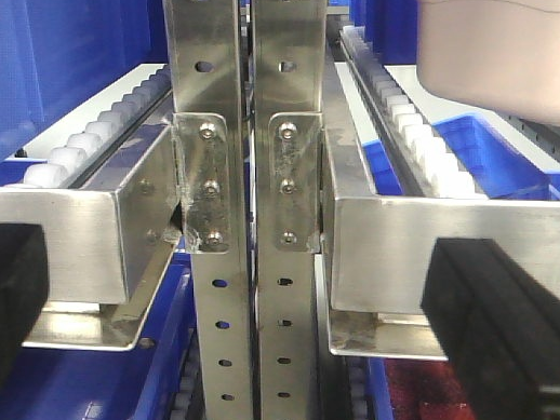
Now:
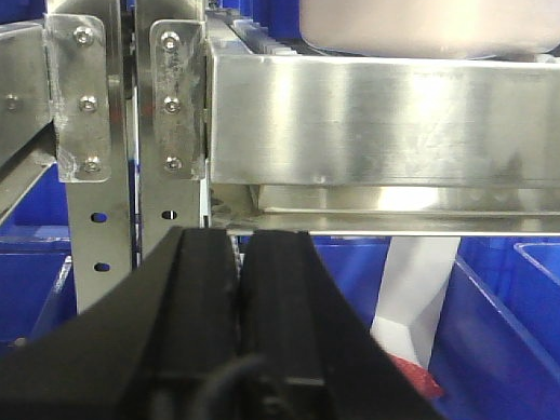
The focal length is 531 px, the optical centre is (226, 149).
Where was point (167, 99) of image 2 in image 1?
[283, 182]
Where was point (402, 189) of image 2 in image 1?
hidden
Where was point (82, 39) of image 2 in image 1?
[207, 134]
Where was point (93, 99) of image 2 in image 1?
[215, 185]
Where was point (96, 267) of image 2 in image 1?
[217, 324]
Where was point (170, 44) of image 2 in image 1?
[287, 135]
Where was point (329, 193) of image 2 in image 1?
hidden
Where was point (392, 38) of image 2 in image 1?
[524, 101]
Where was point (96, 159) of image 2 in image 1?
[218, 235]
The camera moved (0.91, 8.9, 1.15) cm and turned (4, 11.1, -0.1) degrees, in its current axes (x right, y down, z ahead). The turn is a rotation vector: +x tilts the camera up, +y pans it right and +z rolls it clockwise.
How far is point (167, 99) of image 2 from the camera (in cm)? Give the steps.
Match in image 1: (283, 182)
Lens distortion: small
Corrected for the turn = (283, 182) rotated by (-4, -11.1, 0.1) degrees = (180, 219)
Shift in y = 219 - 99 = 120 px
Pixels from centre = 219 - 149 = 70 px
Depth = (focal length × move down - pixels from centre × move ahead) / shift = (531 × 8.9 - 70 × 1.15) / 120 = (4725.9 - 80.5) / 120 = 4645.4 / 120 = 38.7 cm
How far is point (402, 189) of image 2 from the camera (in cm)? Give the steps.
Match in image 1: hidden, so can't triangulate
Estimated depth ≈ 30.1 cm
